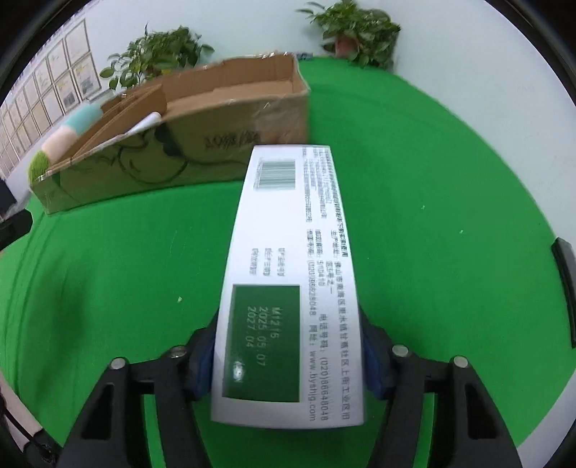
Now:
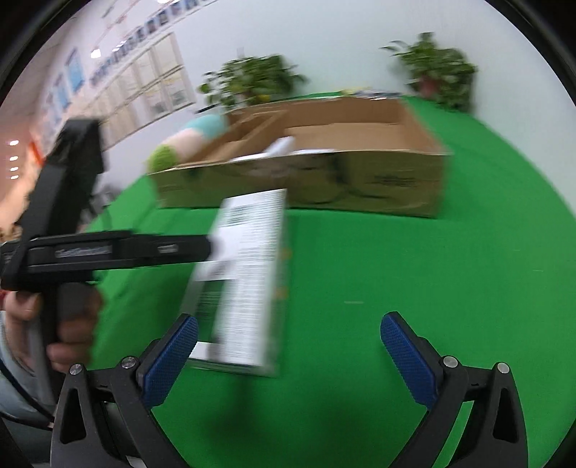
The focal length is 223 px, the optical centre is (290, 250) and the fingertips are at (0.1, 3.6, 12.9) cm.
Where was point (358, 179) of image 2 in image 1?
[192, 147]
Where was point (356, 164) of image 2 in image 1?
[184, 129]
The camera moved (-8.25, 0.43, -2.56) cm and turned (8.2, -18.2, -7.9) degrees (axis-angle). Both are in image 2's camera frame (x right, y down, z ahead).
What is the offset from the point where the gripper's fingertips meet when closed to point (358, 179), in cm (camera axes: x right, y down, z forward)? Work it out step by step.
Same point in image 1: (192, 147)
Lens distortion: too large to triangulate
Depth by eye ~ 20.6 cm
Right of the camera ~ 6.8 cm
Down from the camera ~ -7.0 cm
From the fingertips = (right, down, depth) - fingertips = (6.8, -7.0, 20.6) - (0.1, 3.6, 12.9) = (6.7, -10.6, 7.7) cm
Between the fingers? no
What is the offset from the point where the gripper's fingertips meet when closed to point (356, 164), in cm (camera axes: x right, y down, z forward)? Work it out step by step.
Same point in image 1: (184, 129)
Lens distortion: too large to triangulate
Depth by eye ~ 19.5 cm
Right of the camera ~ 6.3 cm
Down from the camera ~ -8.3 cm
From the fingertips = (right, down, depth) - fingertips = (6.3, -8.3, 19.5) - (0.1, 3.6, 12.9) = (6.2, -11.9, 6.6) cm
Between the fingers? no
